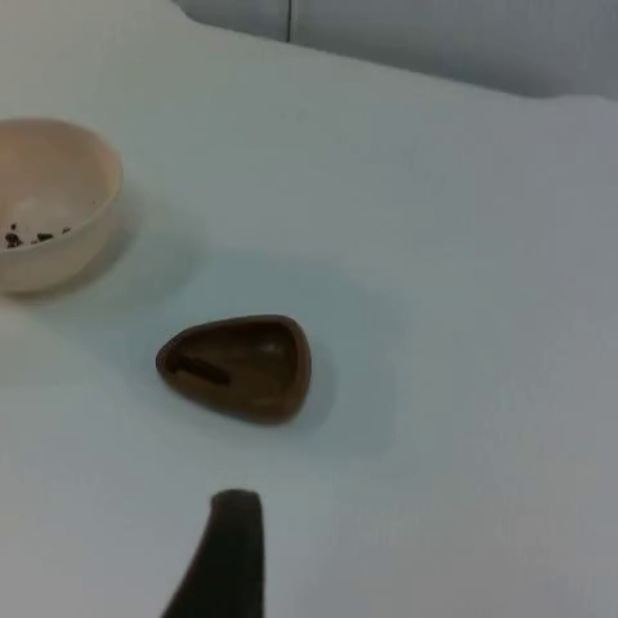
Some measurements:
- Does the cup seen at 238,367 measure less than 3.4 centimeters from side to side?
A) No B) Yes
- A
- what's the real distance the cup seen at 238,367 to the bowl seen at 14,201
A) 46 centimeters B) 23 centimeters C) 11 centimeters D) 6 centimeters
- B
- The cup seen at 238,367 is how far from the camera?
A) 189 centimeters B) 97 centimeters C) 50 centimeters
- C
